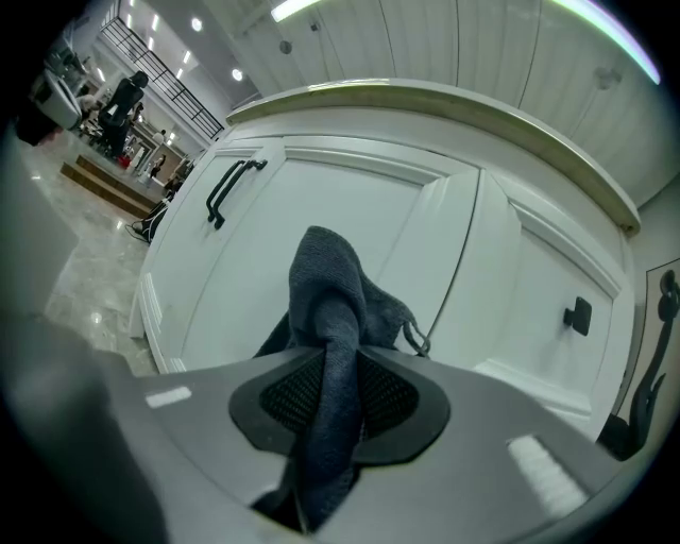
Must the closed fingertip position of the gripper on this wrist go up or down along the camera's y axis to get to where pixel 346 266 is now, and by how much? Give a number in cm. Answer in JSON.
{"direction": "up", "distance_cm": 5.5}

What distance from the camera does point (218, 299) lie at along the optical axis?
15.6 cm

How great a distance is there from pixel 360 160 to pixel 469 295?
0.165 meters

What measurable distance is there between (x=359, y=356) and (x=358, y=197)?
0.442 feet

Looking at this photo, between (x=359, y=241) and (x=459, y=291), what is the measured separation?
87 millimetres

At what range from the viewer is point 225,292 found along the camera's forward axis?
0.510ft

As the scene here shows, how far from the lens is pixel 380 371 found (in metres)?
0.077

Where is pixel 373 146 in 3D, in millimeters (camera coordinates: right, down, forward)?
(32, -141, 155)

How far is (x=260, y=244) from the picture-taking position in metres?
0.158

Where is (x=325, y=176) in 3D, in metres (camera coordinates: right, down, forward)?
(-0.022, -0.103, 0.162)

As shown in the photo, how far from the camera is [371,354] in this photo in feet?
0.302

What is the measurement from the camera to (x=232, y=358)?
5.27 inches

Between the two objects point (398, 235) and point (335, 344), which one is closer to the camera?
point (335, 344)

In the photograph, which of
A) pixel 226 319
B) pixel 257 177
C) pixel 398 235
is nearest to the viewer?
pixel 398 235

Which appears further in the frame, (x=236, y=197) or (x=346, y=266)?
(x=236, y=197)

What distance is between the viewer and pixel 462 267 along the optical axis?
105mm

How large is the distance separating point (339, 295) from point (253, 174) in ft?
0.731

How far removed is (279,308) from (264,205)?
4.96 inches

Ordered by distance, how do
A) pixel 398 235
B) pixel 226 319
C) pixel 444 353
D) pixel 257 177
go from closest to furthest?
1. pixel 444 353
2. pixel 398 235
3. pixel 226 319
4. pixel 257 177

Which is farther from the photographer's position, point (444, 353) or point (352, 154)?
point (352, 154)

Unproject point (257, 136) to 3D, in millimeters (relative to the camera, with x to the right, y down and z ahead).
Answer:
(-175, -265, 240)

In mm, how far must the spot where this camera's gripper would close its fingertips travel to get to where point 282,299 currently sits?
64

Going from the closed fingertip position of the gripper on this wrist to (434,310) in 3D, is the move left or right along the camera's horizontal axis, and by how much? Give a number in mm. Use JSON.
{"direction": "right", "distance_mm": 70}

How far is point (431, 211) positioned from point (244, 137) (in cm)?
40.3

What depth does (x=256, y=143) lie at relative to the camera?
0.231 meters

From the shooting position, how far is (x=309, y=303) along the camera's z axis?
0.354 feet

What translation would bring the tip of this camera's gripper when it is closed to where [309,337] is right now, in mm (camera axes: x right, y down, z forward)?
(-18, -6, -1)
